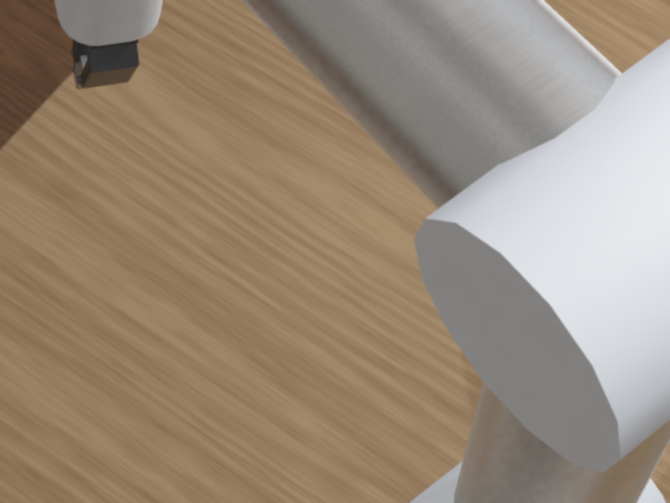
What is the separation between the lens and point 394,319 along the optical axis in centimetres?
123.4

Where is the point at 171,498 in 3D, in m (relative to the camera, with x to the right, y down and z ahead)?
(-0.095, 0.143, 1.183)

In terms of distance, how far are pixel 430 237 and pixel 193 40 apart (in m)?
0.701

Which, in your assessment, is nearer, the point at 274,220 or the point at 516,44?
the point at 516,44

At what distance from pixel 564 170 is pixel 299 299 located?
62.3 cm

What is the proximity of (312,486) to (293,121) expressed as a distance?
0.813 ft

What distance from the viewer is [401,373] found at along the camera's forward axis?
121.7cm

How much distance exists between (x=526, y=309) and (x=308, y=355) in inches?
24.02

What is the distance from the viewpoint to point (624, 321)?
60.7 cm

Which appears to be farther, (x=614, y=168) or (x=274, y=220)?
(x=274, y=220)

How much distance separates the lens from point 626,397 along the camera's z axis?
61.2cm

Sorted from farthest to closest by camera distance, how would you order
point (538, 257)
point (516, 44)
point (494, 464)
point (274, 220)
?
1. point (274, 220)
2. point (494, 464)
3. point (516, 44)
4. point (538, 257)

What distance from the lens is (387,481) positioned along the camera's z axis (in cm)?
118.5

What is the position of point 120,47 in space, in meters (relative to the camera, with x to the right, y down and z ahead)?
(-0.105, -0.100, 0.996)

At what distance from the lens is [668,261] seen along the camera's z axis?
0.612 metres

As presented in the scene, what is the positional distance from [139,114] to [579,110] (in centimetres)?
68.5

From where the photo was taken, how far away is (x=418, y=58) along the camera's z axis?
0.678 metres

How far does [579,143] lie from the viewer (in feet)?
2.081

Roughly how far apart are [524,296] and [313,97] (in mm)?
706

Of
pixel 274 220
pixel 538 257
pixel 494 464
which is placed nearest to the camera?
pixel 538 257

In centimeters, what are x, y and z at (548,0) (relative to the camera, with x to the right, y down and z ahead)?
(14.0, -16.5, 133.9)

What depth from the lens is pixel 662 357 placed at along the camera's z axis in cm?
61.5
